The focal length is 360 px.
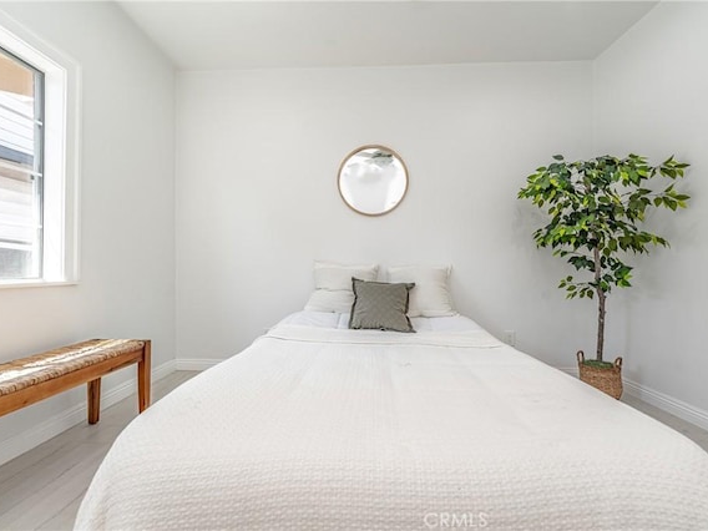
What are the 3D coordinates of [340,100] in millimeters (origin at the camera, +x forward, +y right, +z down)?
(3200, -113, -1462)

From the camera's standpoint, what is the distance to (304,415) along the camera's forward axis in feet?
3.51

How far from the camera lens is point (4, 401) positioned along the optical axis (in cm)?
136

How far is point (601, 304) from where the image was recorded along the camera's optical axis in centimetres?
251

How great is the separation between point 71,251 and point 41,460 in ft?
3.63

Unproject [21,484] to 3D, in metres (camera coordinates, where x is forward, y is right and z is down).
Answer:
(1.60, -1.44, 0.95)

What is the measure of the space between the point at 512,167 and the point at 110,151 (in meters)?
3.09

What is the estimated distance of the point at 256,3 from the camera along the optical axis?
2.43 meters

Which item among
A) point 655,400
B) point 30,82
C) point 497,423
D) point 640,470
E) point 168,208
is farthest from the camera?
point 168,208

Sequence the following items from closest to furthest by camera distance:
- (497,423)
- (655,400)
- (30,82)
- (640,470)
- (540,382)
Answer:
(640,470) < (497,423) < (540,382) < (30,82) < (655,400)

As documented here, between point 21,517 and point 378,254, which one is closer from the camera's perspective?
point 21,517

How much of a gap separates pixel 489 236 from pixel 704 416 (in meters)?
1.79

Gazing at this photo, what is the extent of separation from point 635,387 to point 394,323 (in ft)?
6.30

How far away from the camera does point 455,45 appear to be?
2.86 metres

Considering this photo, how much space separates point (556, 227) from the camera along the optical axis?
2563 mm

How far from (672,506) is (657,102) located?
9.04 ft

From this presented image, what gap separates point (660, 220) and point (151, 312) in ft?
12.5

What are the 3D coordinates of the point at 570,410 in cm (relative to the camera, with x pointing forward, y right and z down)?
(109, 66, 44)

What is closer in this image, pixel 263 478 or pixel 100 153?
pixel 263 478

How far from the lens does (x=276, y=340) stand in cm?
203

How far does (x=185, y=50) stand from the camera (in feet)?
9.81

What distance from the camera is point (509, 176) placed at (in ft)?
10.2
